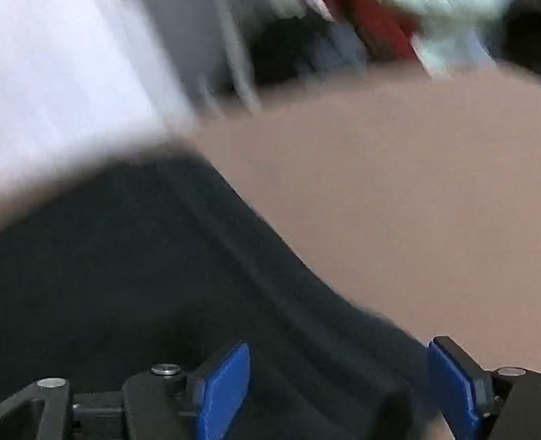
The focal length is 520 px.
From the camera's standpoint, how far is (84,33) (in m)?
0.68

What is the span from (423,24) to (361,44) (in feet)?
0.47

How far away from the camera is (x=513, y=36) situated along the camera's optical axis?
3.741 feet

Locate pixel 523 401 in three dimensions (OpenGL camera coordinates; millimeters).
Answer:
(44, -32, -79)

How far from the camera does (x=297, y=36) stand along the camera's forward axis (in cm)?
93.7

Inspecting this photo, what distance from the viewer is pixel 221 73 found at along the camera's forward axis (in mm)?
929

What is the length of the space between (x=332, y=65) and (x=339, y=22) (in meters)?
0.09

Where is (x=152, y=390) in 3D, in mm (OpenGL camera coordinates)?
(-23, -32, -92)

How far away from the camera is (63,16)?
2.169ft

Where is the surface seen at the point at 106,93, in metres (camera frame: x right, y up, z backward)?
(-0.245, 0.185, -0.727)

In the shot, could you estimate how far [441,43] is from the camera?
1.01 metres

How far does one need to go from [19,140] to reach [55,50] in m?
0.14

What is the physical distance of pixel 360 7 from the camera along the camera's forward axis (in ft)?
3.07

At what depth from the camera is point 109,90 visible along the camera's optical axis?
0.73 metres

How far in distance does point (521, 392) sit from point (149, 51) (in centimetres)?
76.7

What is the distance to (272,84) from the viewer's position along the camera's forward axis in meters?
0.95
